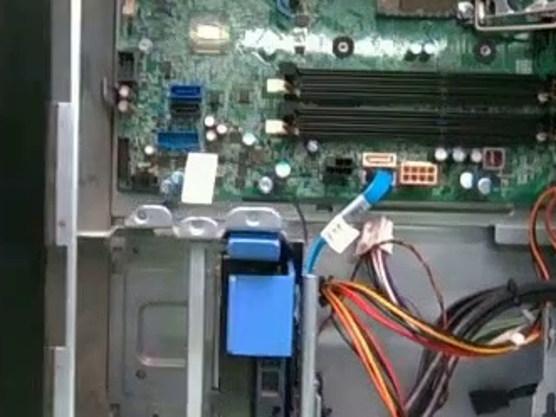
### How much further away from here is the point at 519,249 than the point at 314,335 (inches)? Round it. Use a full sentence.
The difference in camera distance, the point at 519,249 minus the point at 314,335, is 6 inches.

### Let me know the depth of the point at 207,211. [inches] Round it. Use a full sentence.
Measured from the camera, the point at 207,211 is 14 inches away.

### Where along the depth axis is the point at 382,76, counting from the camera (inches)? Round it. Use a full sentence.
The distance from the camera to the point at 382,76 is 14 inches.

### How far is the point at 168,93 from where the picture was taken (inches)? Round it. Use a full sentence.
Along the camera's viewing axis, the point at 168,93 is 14 inches out.

### Quick check: how far is the point at 84,66 from the point at 382,76 (inches)? Round it. Use a full sentence.
A string stretched from the point at 84,66 to the point at 382,76 would measure 6 inches.

### If I'm looking through this camera, how far away is the point at 84,66 (inches)? Round it. Use a full sentence.
In camera coordinates, the point at 84,66 has a depth of 12 inches.

